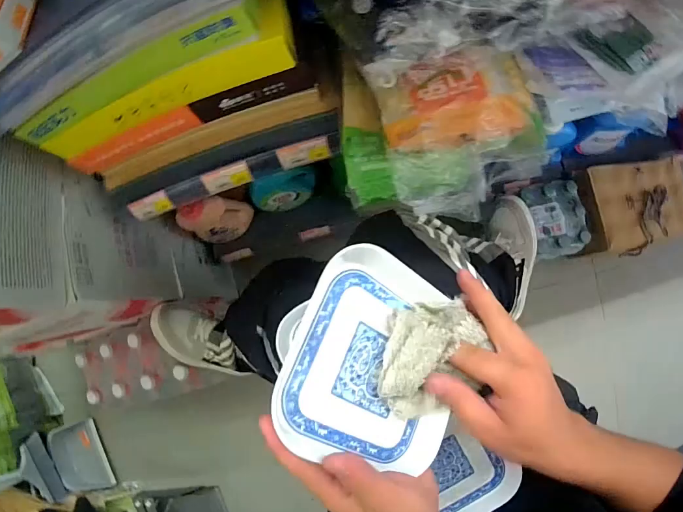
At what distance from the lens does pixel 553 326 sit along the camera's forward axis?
953 millimetres

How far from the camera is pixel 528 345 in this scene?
270mm

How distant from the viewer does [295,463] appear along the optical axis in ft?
0.728

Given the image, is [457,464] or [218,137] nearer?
[457,464]

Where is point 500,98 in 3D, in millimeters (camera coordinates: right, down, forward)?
(169, -176, 387)

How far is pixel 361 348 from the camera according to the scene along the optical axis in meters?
0.278

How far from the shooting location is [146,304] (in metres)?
0.709

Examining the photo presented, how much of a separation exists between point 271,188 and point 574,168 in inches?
28.20

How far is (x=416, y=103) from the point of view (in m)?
0.407

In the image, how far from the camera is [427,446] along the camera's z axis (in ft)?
0.926

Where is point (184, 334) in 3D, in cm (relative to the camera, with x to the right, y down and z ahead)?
(-31.3, 14.9, 73.7)

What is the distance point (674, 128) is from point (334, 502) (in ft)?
3.684

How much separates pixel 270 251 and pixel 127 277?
0.366 metres

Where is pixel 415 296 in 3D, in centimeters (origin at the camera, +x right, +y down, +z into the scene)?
(5.7, 3.1, 30.4)

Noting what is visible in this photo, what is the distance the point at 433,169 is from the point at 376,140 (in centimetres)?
7.9

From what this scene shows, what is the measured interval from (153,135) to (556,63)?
1.687 feet

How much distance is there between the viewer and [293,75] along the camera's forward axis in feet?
1.560

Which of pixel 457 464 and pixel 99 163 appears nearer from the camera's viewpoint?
pixel 457 464

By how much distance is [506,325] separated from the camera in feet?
0.936

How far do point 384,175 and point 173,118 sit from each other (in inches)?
10.28
